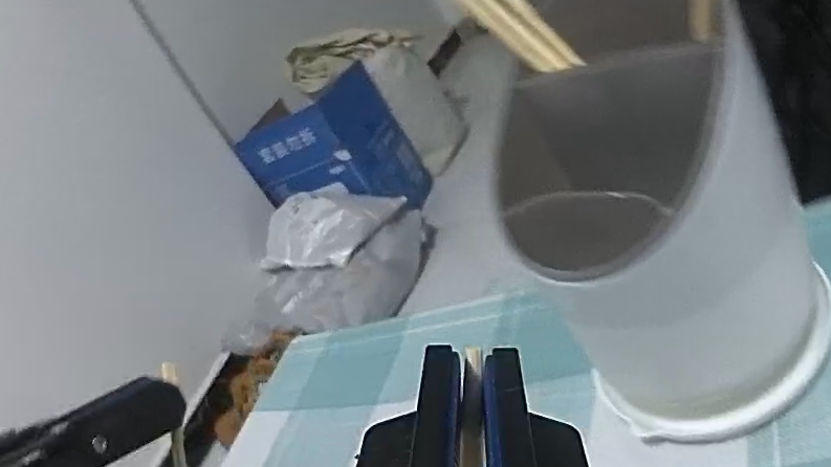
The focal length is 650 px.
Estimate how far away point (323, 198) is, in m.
1.386
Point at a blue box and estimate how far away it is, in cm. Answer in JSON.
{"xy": [347, 136], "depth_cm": 139.6}
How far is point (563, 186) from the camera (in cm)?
26.4
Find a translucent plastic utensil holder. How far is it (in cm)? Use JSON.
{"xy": [655, 249], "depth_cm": 19.2}
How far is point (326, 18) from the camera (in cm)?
191.2
